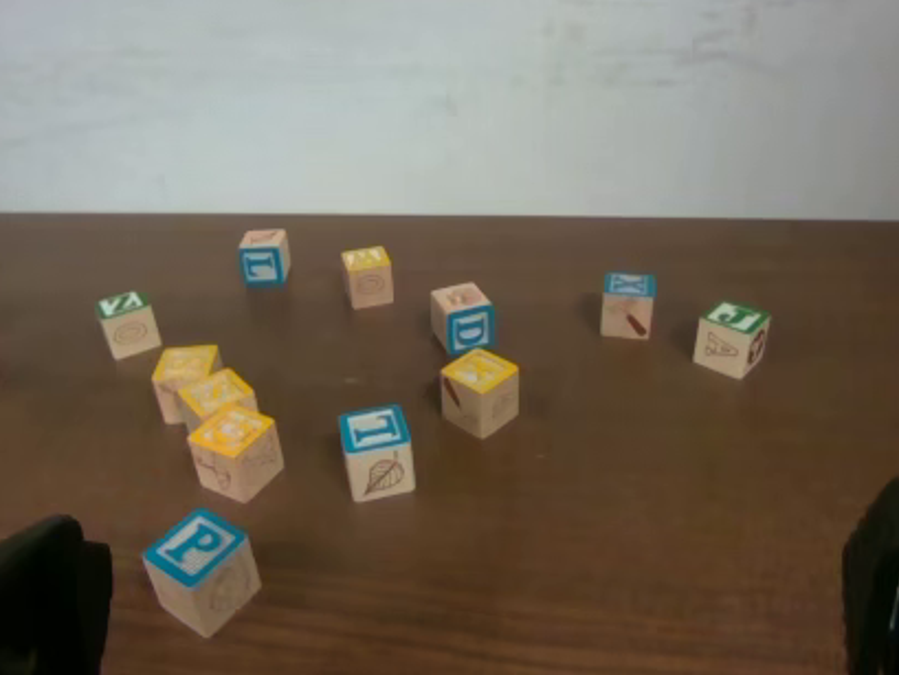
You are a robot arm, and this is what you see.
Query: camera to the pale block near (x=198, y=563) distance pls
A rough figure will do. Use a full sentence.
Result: The z-distance from the camera to the pale block near (x=198, y=563) is 11 inches.
